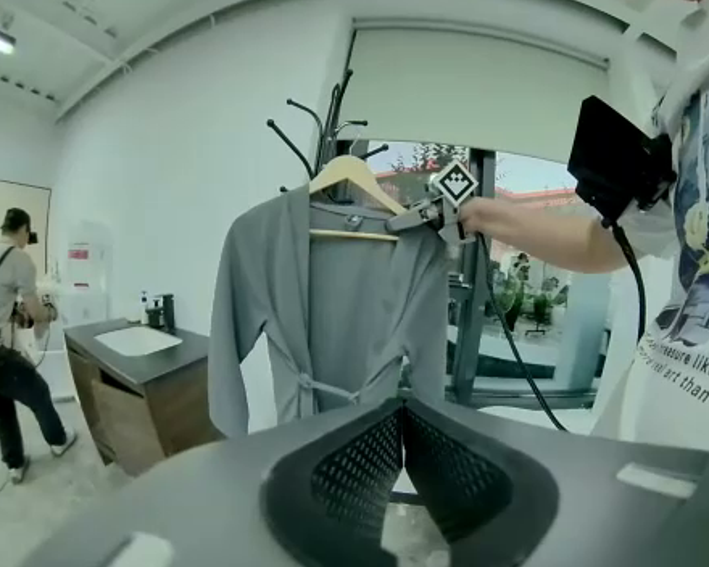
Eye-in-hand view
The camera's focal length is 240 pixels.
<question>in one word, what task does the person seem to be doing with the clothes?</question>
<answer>hanging</answer>
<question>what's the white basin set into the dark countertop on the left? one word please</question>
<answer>sink</answer>
<question>distance camera the garment seen at (323,310)
I need it in centimetres.</question>
<answer>51.4 cm</answer>
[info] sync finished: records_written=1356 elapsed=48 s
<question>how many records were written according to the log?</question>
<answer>the log says 1356 records were written.</answer>
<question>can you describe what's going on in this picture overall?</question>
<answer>it's a bright room with white walls, where a grey piece of clothing with a tied waist hangs in front of a black stand. someone on the right is reaching in with a gripper tool that has a black and white marker on it. there's a sink on a wooden cabinet and another person over on the left.</answer>
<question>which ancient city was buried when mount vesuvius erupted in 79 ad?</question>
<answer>pompeii was buried by the eruption, along with nearby towns like herculaneum.</answer>
